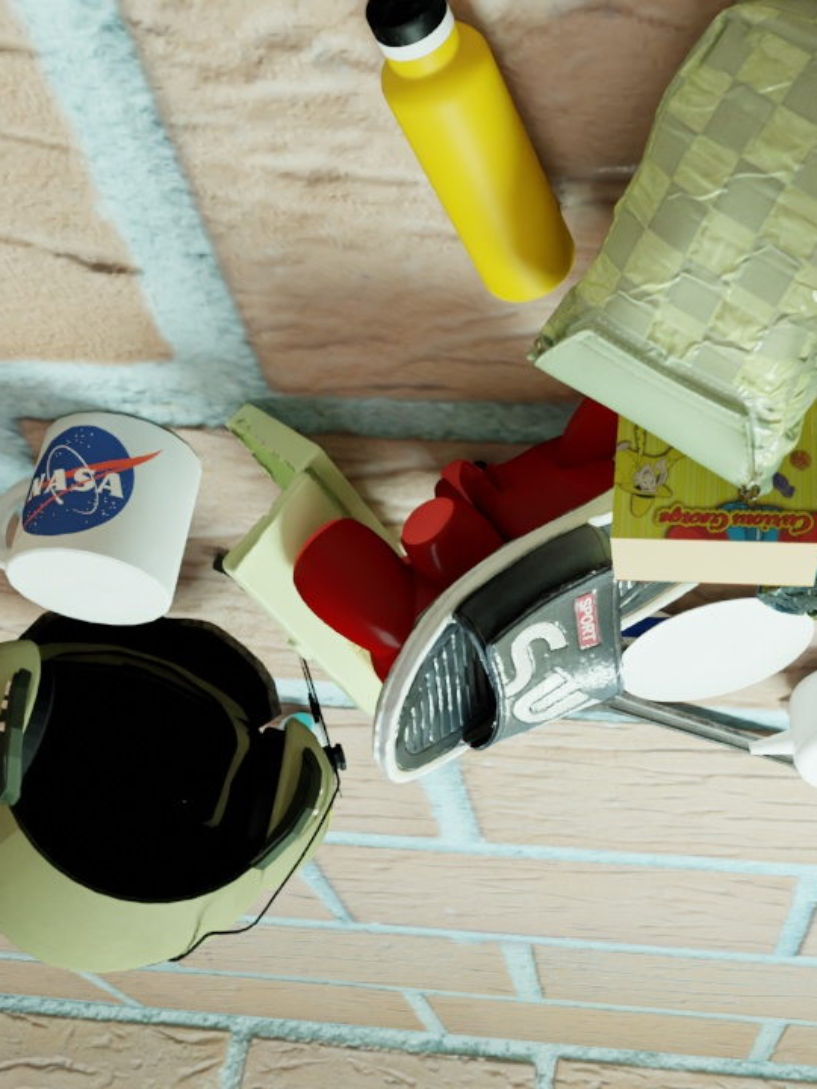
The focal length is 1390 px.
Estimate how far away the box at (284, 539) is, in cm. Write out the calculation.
Edges: (242, 406), (372, 714)
True size ≈ 19.3 cm
Apparent size = sqrt((372 - 242)^2 + (714 - 406)^2) = 334 px
Depth = focal length * true size / apparent size = 1390 * 19.3 / 334 = 80.3 cm
